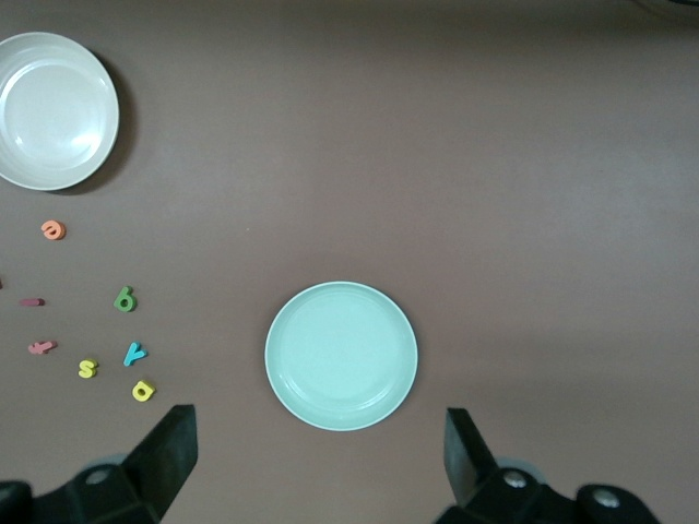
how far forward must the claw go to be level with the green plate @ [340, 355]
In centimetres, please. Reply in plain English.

Close to 39.3 cm.

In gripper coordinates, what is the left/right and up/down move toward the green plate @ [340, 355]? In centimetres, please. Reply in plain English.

It's 0.2 cm to the left and 10.9 cm down.

